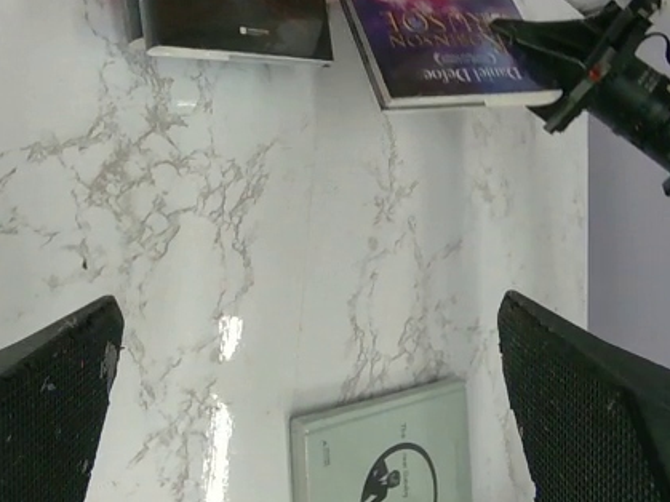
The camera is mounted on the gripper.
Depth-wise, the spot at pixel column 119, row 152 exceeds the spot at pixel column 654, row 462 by 34 cm.
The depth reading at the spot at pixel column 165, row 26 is 37 cm.
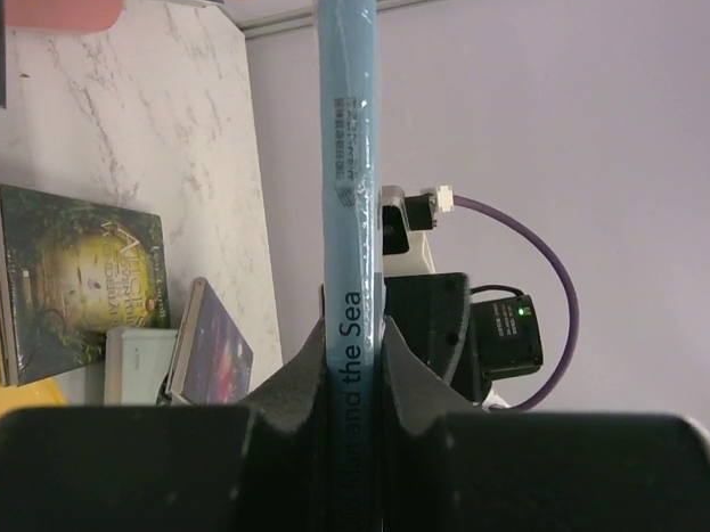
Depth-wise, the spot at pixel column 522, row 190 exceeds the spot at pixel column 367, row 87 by 74 cm.
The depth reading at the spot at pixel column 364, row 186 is 10 cm.
